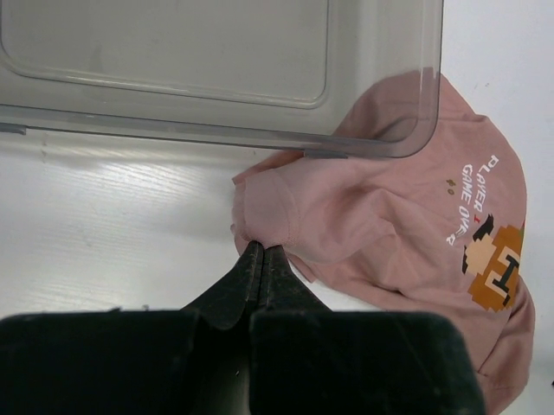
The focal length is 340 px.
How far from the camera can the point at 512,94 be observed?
42.7cm

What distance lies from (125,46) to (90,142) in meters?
0.092

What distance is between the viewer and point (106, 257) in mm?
300

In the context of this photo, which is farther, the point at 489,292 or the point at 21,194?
the point at 489,292

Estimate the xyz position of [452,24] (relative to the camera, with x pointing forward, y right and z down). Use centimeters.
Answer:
(39.9, 20.6, -22.4)

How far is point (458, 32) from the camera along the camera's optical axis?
1.318 feet

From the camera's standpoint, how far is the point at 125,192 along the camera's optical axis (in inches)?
11.98

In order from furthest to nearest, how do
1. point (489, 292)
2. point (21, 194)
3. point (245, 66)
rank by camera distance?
point (489, 292)
point (245, 66)
point (21, 194)

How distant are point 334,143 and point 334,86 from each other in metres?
0.124

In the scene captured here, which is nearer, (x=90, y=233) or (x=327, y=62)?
(x=90, y=233)

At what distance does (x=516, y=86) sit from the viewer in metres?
0.428

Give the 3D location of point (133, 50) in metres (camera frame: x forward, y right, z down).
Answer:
(0.304, -0.132, -0.147)

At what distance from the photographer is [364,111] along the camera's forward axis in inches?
13.72

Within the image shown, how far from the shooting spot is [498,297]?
38.8 centimetres

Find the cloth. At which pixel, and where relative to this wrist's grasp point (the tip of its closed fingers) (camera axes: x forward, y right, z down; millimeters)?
[389, 217], offset (195, 118, -11)

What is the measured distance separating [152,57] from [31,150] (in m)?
0.132

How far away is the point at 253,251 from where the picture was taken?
5.04 inches

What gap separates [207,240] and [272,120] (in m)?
0.136
